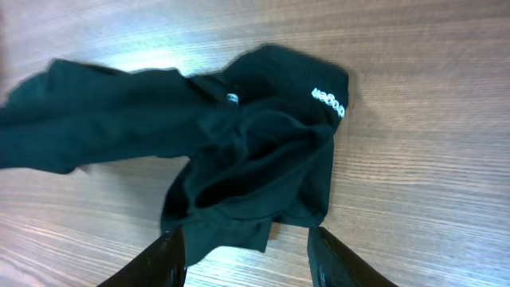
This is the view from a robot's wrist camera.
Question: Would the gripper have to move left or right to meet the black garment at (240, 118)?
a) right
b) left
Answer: b

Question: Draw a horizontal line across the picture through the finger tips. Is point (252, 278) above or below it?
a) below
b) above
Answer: a

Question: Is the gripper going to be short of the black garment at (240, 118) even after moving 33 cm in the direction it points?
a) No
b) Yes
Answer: a

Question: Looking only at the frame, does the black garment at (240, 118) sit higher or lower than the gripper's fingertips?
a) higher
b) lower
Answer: a

